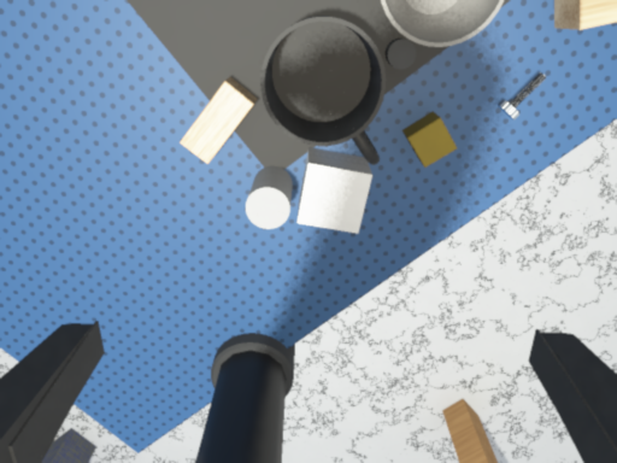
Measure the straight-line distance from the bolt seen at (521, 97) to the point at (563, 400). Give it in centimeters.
38.8 centimeters
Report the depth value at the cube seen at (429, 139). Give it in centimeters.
42.8 centimeters
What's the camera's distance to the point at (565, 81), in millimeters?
439 millimeters
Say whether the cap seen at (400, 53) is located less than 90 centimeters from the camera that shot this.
yes
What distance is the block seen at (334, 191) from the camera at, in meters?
0.423 meters
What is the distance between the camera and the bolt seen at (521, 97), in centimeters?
43.2 centimeters
